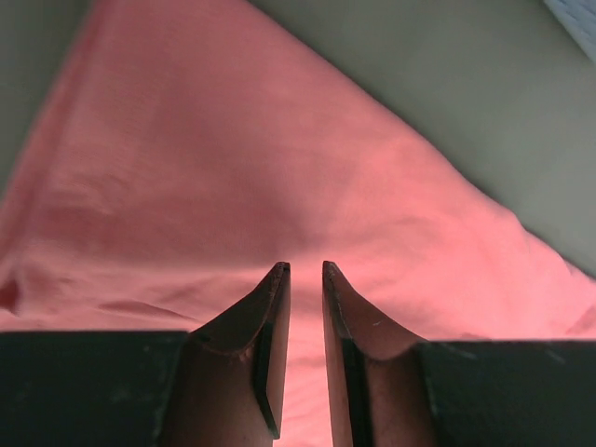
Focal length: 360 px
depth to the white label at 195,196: Can't see any white label
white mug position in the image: Not in view
pixel of the red cloth: 233,158
